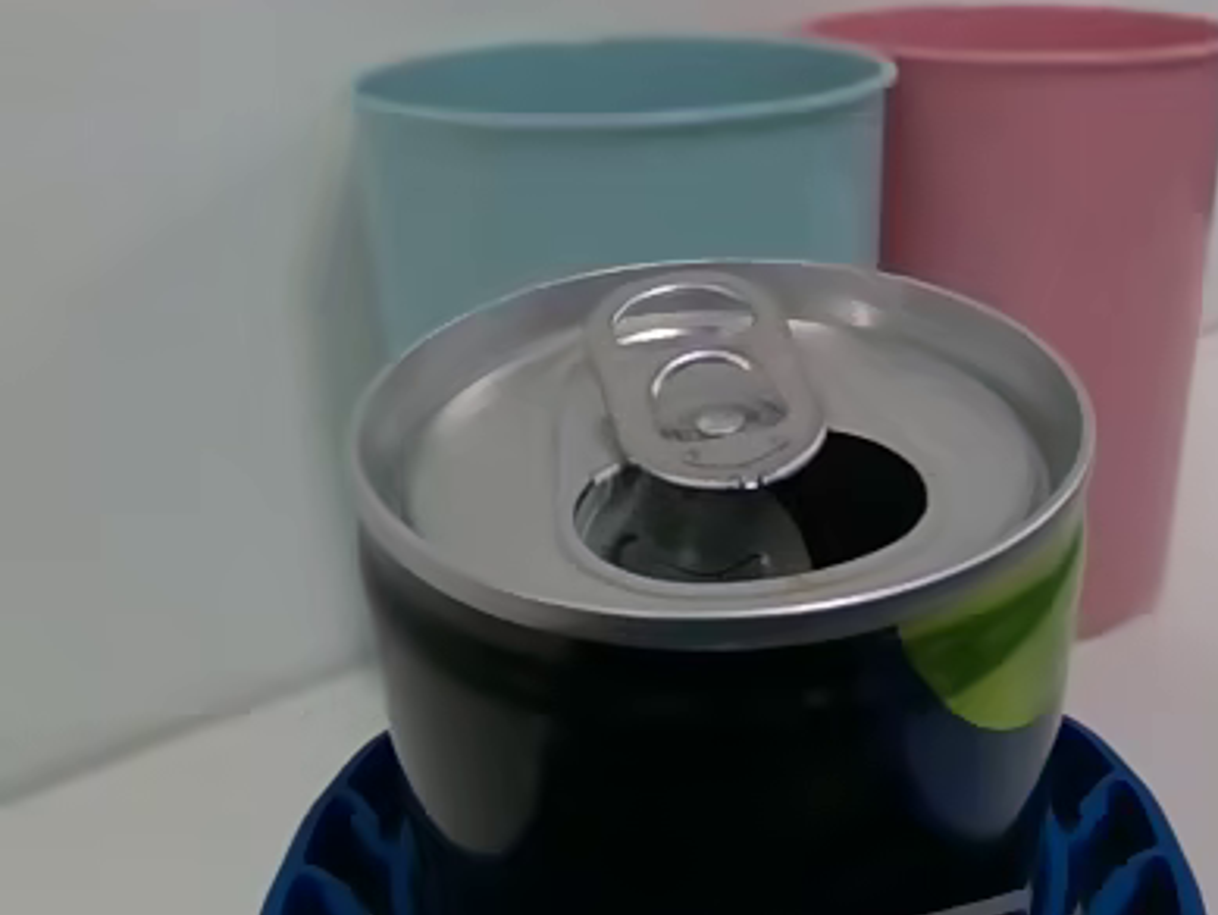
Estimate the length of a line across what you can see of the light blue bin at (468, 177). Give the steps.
True size ≈ 14.3 cm
Edges: (367, 212), (880, 126)
Apparent size = √((880 - 367)² + (212 - 126)²) = 520 px
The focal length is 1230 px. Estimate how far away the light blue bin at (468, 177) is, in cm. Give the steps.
Depth = focal length × true size / apparent size = 1230 × 14.3 / 520 = 33.8 cm
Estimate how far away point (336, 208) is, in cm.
41.4
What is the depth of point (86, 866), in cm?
36.9
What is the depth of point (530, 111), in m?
0.433
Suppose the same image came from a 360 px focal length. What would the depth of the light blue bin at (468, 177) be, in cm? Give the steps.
Depth = focal length × true size / apparent size = 360 × 14.3 / 520 = 9.9 cm
